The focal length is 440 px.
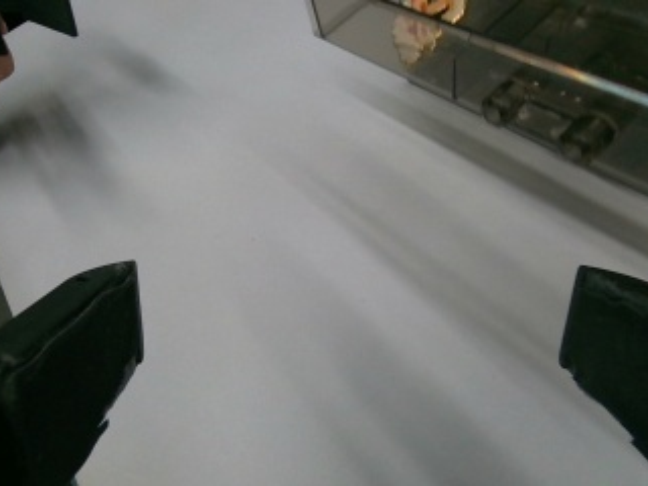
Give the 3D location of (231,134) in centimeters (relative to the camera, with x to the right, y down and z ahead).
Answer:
(-6.1, -7.2, 29.0)

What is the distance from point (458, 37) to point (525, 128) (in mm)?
35

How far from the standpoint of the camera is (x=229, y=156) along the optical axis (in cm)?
27.9

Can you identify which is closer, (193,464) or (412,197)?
(193,464)

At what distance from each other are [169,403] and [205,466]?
35 mm

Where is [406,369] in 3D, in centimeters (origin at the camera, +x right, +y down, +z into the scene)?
(3.5, 5.4, 18.8)

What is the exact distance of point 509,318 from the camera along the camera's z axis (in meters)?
0.190

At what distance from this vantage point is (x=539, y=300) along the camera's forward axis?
7.53 inches

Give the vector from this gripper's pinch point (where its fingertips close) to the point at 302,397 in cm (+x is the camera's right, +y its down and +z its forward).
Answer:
(-1.3, 6.1, 7.8)

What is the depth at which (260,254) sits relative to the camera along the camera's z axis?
235 millimetres

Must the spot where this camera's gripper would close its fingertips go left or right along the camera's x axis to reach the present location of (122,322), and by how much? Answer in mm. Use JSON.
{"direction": "left", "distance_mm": 40}

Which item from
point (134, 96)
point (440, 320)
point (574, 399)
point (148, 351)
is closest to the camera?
point (574, 399)

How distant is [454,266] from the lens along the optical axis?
0.207 meters

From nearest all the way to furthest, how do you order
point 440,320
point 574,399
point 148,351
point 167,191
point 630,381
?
point 630,381 → point 574,399 → point 440,320 → point 148,351 → point 167,191

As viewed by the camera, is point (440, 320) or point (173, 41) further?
point (173, 41)

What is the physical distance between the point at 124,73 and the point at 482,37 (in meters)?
0.327

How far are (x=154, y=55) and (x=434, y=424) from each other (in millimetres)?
352

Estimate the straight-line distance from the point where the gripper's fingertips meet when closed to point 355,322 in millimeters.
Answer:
96

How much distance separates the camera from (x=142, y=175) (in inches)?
11.35

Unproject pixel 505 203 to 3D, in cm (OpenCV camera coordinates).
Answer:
(8.8, -1.9, 21.9)

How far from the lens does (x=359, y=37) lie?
0.176 metres

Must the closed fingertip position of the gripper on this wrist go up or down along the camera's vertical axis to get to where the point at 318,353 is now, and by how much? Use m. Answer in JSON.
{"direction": "down", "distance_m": 0.044}

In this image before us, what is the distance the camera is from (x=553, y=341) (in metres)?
0.182

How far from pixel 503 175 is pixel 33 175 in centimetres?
32.0

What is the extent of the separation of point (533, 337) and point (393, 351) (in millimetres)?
57

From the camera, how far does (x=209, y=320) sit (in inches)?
8.66
